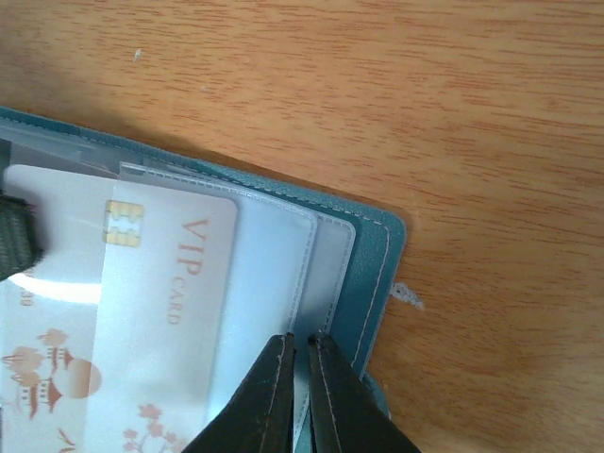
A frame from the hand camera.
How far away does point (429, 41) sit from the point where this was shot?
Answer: 7.9 cm
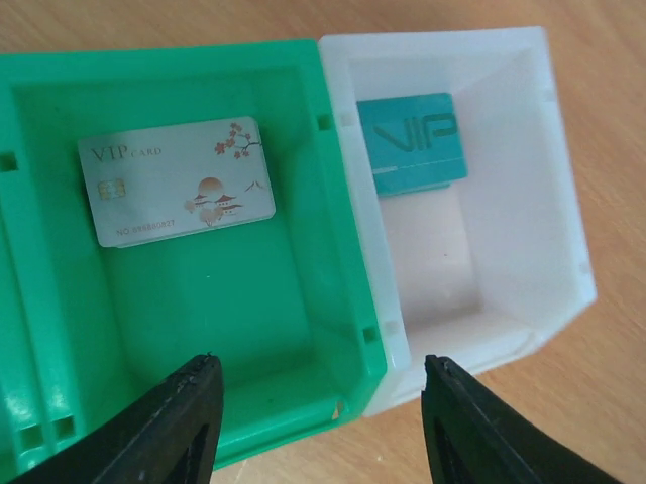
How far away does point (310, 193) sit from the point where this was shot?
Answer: 17.9 cm
